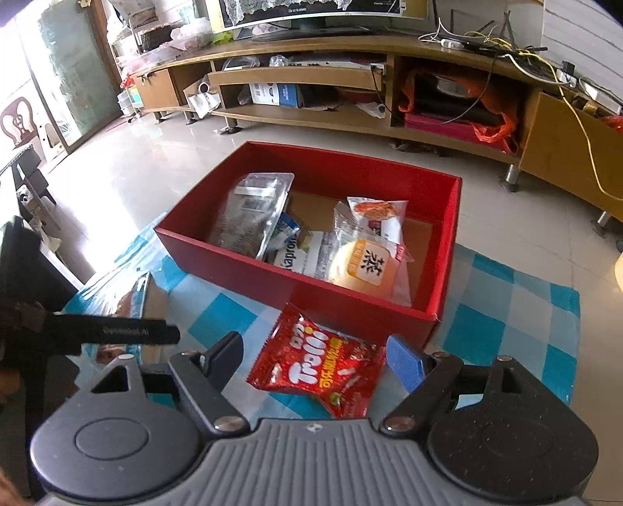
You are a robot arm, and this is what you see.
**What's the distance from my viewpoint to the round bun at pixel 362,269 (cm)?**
23.2cm

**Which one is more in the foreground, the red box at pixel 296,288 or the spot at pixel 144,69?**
The red box at pixel 296,288

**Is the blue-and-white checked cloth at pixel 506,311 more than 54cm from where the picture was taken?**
Nope

